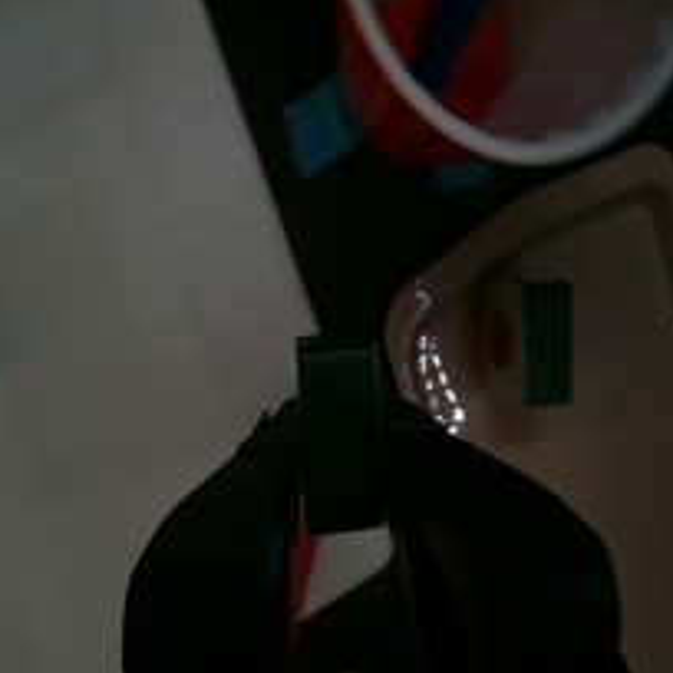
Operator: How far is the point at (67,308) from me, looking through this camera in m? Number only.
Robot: 0.209
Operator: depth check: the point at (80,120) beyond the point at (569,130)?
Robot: yes
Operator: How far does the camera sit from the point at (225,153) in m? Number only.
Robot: 0.215
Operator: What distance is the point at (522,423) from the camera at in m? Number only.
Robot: 0.241
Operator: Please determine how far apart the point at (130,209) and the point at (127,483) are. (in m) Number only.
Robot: 0.087
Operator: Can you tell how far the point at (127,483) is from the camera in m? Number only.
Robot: 0.215
